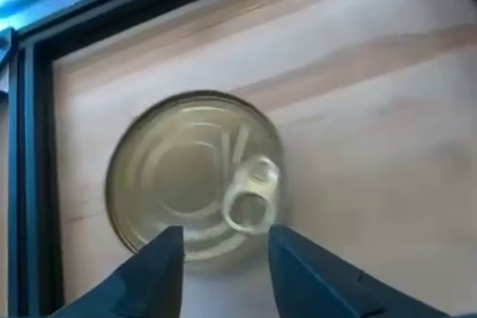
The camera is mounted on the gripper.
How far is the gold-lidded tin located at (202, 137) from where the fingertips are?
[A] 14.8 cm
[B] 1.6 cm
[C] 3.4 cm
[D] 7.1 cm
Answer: [D] 7.1 cm
